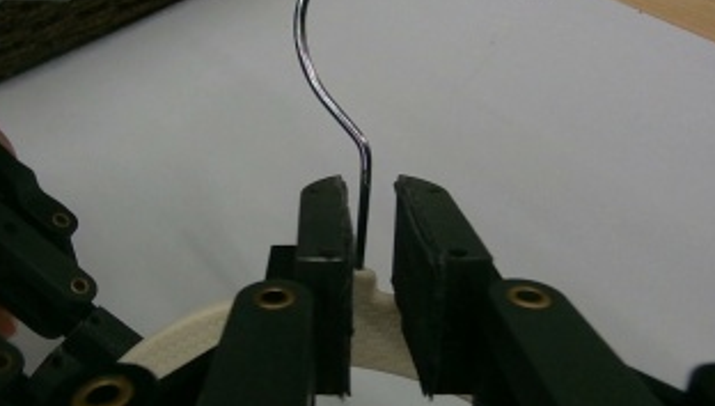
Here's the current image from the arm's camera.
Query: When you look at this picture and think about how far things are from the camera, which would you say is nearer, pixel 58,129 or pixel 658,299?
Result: Pixel 658,299.
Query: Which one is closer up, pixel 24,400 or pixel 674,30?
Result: Pixel 24,400.
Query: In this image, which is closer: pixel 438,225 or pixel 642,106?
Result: Pixel 438,225.
